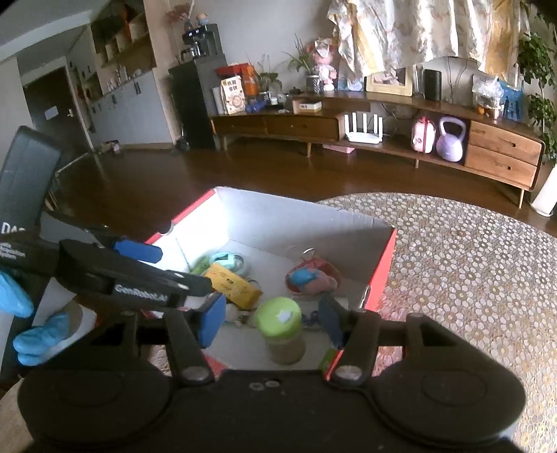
> Tell me if the green-lidded jar at (280, 326) is farther away than the patterned bench at (470, 265). Return JSON.
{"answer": false}
> depth from camera for pixel (226, 437)
Give it in inches. Return JSON.
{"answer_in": 1.5}
> Compute the depth of pixel (209, 136) in camera coordinates. Give it in inches. Return JSON.
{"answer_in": 88.2}
> At what distance from the camera does pixel (175, 288) appear? Give it in inches. Return JSON.
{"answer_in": 6.3}
> how far away is pixel (440, 265) from the camera in this shot
Give it in inches. Return JSON.
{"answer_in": 13.5}
> Seen from the camera, which is farther off, pixel (227, 132) or pixel (105, 107)? Return JSON.
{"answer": "pixel (105, 107)"}
> What's the camera's distance to pixel (229, 45)? Give it in inches. Return JSON.
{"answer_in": 73.5}
> Tell me the distance between pixel (229, 45) and the patterned bench at (470, 265). Give it in inches. Return JSON.
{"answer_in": 97.0}
